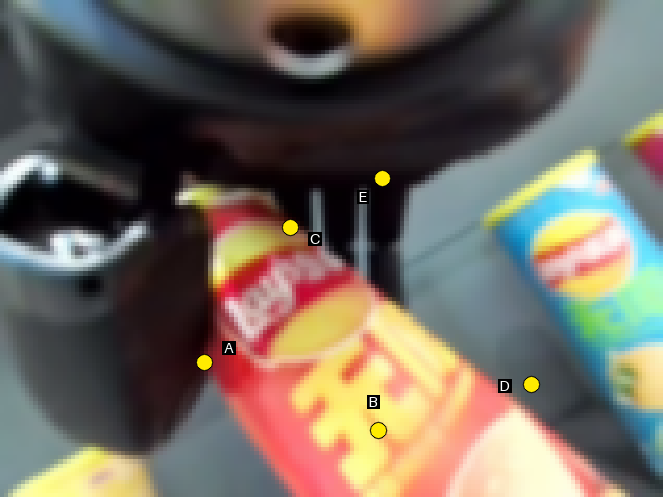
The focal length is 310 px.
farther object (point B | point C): point C
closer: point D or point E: point E
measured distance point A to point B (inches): 2
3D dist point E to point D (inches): 12
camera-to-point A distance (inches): 3
